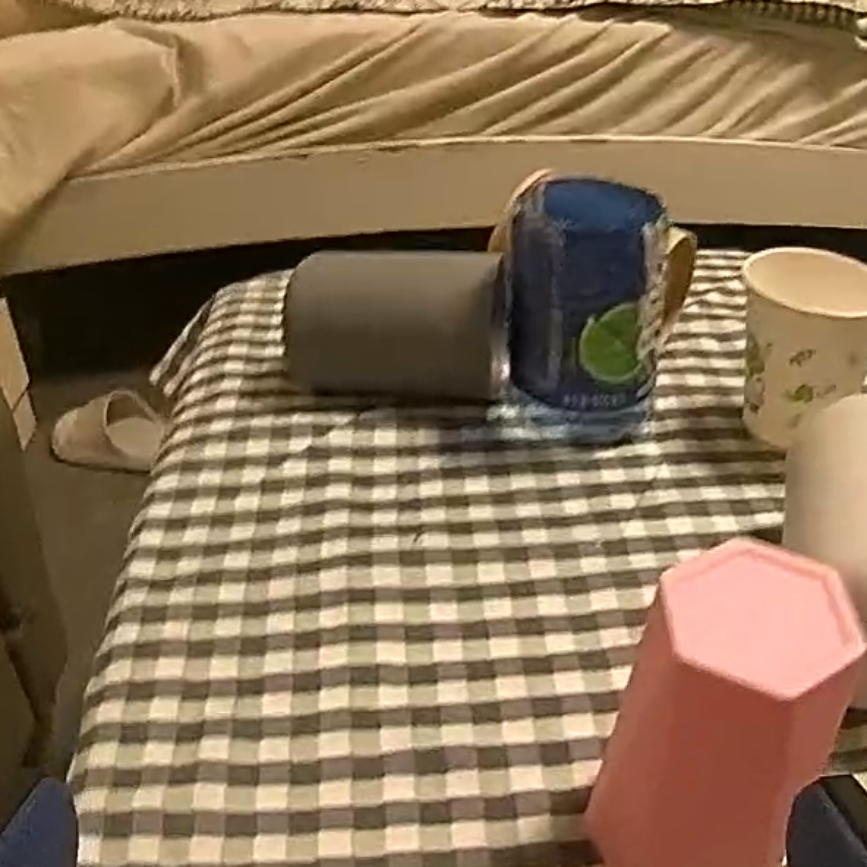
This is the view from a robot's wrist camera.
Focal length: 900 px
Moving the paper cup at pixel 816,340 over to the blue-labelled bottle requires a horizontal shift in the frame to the left.
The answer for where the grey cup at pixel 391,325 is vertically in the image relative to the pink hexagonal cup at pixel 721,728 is up.
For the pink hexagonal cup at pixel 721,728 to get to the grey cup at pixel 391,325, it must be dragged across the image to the left.
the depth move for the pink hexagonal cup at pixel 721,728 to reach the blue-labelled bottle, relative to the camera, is farther
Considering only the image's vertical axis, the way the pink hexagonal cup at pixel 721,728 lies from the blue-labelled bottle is down.
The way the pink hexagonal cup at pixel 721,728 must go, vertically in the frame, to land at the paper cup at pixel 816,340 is up.
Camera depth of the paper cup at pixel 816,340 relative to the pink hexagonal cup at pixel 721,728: farther.
